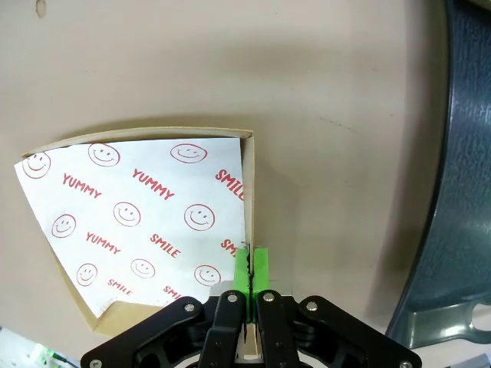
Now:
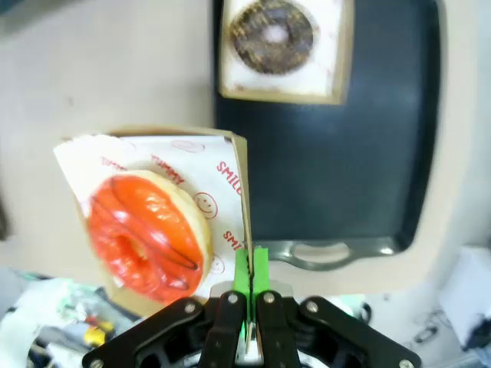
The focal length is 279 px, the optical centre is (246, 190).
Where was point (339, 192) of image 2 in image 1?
out of view
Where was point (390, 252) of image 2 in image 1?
out of view
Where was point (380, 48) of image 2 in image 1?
out of view
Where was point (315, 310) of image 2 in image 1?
on the gripper
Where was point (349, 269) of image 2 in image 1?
out of view
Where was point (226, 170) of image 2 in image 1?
moved
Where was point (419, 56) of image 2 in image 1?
out of view
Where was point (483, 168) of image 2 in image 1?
out of view
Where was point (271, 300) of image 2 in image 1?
on the gripper
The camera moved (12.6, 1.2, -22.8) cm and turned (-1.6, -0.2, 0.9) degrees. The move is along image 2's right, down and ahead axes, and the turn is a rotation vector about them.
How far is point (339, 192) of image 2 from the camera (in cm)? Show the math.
Same point in image 1: out of view, so can't triangulate
Estimated depth ≈ 36.4 cm
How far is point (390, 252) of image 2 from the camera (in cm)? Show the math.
Same point in image 1: out of view, so can't triangulate
Estimated depth ≈ 38.2 cm
